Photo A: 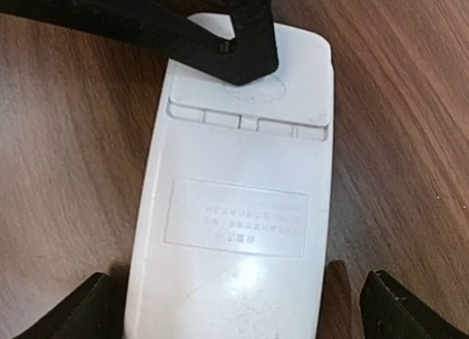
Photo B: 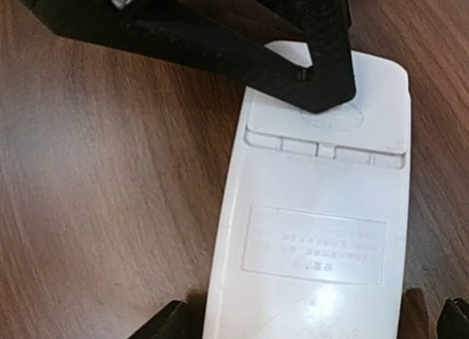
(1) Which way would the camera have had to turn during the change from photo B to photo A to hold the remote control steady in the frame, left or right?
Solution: left
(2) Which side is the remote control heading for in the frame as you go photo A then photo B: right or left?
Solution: right
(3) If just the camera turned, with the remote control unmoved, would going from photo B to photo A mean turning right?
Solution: yes
